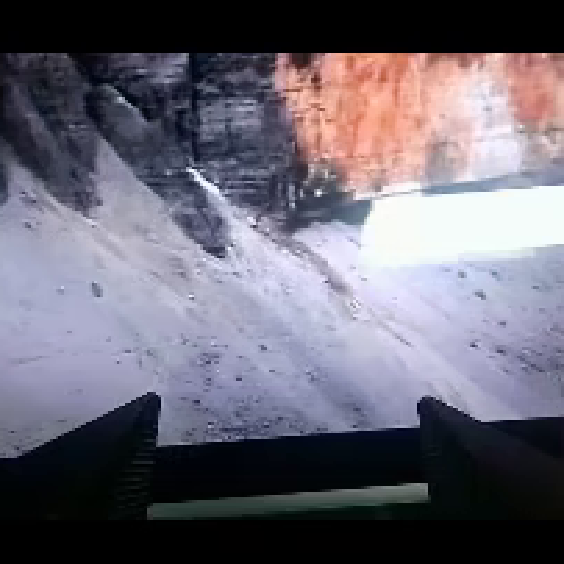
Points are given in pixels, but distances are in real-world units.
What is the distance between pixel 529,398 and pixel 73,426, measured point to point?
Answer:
about 29.0cm
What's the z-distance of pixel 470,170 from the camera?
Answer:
about 36.5cm
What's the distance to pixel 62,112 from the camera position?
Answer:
about 33.9cm
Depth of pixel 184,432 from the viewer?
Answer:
about 40.1cm
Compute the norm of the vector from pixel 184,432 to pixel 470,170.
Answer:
about 23.2cm
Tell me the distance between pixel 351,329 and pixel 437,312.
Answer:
about 5.2cm
